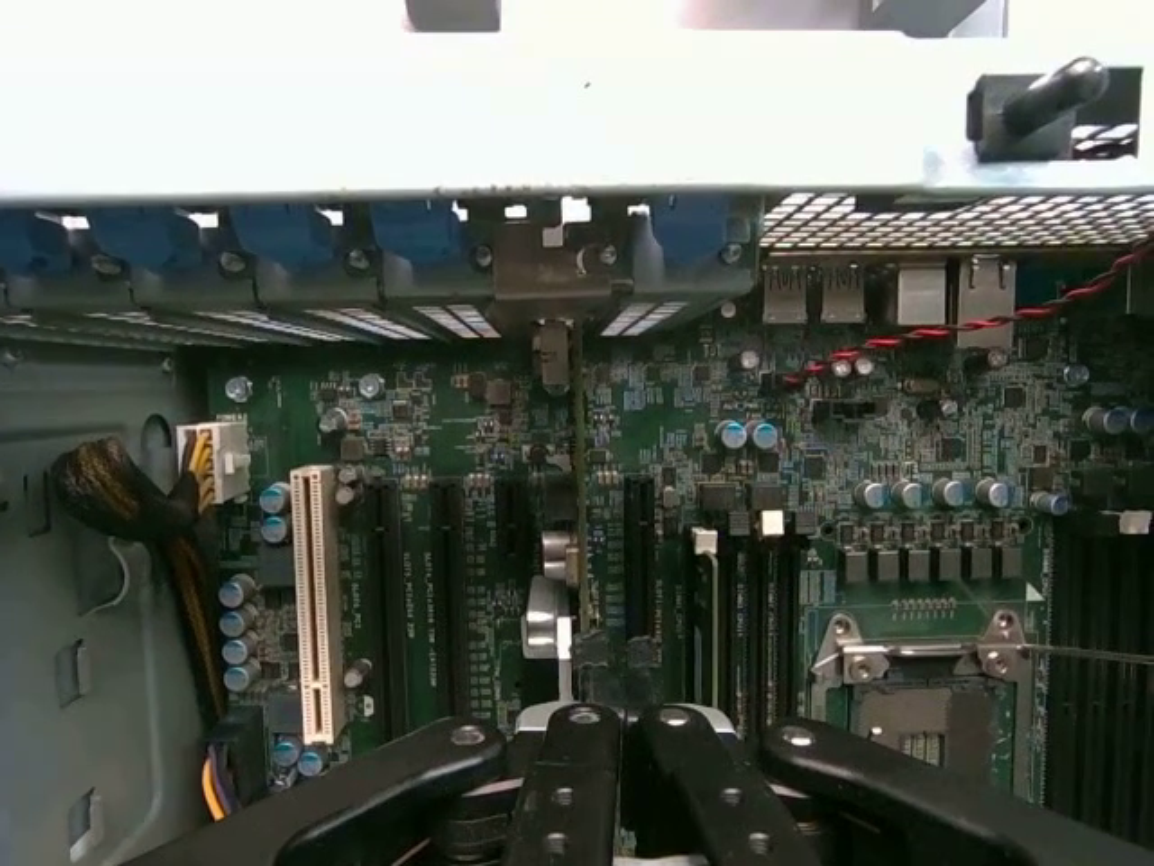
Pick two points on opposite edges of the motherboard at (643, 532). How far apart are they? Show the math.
Actual size ≈ 27.4 cm
Endpoints: (222, 527), (1053, 538)
Size in the image = √((1053 − 222)² + (538 − 527)²) = 831 px
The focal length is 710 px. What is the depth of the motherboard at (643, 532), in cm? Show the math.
Distance = focal length × actual size / size in the image = 710 × 27.4 / 831 = 23.4 cm
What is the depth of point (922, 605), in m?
0.235
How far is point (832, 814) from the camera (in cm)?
9.3
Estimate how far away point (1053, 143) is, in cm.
7.8
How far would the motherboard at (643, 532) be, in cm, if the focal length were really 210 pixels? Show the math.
Distance = focal length × actual size / size in the image = 210 × 27.4 / 831 = 6.9 cm
